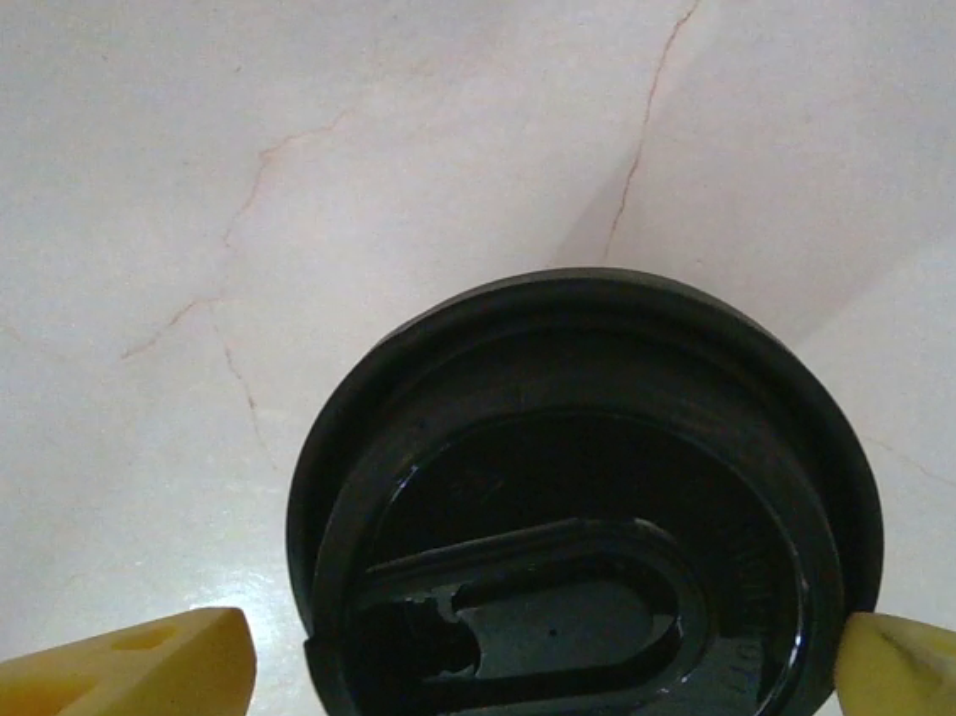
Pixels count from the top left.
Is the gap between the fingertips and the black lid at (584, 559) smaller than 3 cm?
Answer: yes
